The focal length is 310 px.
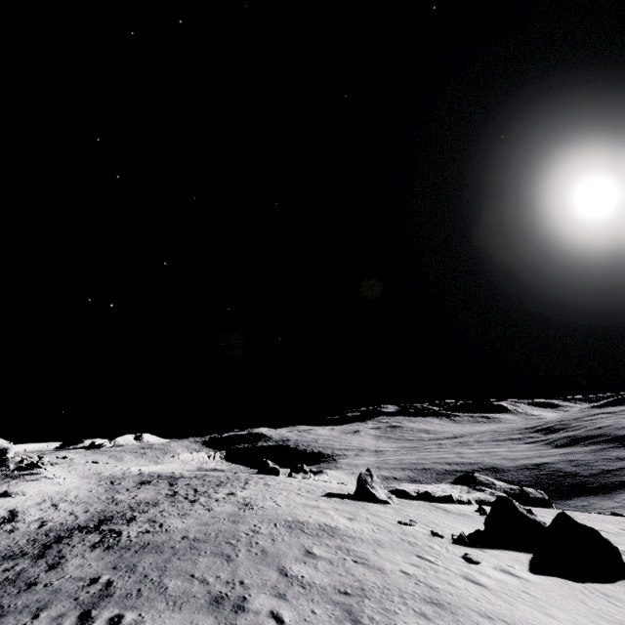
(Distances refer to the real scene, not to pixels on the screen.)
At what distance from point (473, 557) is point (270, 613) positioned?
1043 cm

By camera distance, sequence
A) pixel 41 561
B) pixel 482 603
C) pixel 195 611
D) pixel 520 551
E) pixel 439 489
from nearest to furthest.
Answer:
pixel 195 611
pixel 482 603
pixel 41 561
pixel 520 551
pixel 439 489

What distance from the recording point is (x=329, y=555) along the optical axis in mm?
13094

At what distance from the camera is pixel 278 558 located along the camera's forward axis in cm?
1260

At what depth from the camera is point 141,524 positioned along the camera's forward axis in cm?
1870

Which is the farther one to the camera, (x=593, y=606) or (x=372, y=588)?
(x=593, y=606)

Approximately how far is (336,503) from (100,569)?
15.9 m

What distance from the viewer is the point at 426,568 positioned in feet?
40.4

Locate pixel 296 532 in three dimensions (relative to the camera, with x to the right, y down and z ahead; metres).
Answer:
(-0.81, 11.11, 15.77)

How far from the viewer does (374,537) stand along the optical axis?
1594 cm

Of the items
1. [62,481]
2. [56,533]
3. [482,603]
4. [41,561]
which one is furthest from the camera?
[62,481]

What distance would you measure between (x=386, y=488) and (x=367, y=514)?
2177cm

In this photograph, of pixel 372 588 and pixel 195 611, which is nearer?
pixel 195 611

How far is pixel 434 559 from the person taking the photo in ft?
44.5

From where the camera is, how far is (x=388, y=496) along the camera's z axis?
28219 mm

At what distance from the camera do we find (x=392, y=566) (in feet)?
40.2

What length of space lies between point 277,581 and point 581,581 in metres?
13.8

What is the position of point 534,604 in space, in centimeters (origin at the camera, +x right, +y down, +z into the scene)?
(759, 995, 1067)

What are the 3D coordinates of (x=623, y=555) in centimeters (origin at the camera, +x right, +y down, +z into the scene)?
(1969, 1536, 1978)

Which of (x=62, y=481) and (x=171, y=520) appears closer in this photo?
(x=171, y=520)

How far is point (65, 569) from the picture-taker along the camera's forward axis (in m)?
12.9

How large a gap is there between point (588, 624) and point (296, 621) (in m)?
9.33

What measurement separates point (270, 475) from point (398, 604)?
38.3 metres
